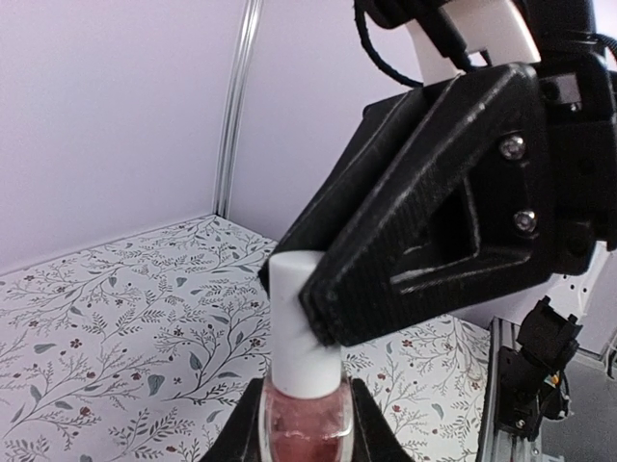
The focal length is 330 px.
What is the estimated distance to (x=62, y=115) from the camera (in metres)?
0.44

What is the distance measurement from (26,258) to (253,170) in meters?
0.56

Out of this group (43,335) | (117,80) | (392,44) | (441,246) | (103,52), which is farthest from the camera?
(392,44)

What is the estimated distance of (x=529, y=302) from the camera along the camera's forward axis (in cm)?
55.4

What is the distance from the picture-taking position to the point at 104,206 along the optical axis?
0.58 meters

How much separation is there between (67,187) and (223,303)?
363 millimetres

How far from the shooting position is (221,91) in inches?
29.42

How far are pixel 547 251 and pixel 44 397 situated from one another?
42.6cm

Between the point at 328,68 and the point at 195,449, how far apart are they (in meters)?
0.70

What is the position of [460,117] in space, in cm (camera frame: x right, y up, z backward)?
(3.6, 2.5, -6.7)

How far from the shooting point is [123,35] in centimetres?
47.6

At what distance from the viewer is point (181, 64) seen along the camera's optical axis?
61.7 cm

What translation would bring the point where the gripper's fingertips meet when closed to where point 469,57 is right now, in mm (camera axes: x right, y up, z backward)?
(59, 113, -5)

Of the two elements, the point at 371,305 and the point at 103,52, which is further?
the point at 103,52

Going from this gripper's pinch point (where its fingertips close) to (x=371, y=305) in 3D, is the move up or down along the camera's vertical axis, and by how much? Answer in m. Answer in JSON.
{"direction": "up", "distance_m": 0.036}

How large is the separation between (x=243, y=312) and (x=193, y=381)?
0.523 ft

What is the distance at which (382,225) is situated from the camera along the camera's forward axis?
62 millimetres

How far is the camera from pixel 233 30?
69.8 centimetres

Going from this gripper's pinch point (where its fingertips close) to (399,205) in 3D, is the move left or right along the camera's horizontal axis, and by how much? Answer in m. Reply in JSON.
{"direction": "right", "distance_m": 0.018}

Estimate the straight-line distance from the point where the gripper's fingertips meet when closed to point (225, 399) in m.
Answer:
0.28

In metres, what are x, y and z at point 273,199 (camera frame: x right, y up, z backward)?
(-0.078, 0.066, -0.798)

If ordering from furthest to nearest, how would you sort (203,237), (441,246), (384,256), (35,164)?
(203,237) > (35,164) > (441,246) > (384,256)

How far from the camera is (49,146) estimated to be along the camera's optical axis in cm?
43.7

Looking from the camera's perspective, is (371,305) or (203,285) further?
(203,285)

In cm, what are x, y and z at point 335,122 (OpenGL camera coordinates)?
(6.5, 22.1, -67.4)

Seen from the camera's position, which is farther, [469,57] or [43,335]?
[43,335]

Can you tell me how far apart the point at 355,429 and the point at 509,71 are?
3.77 inches
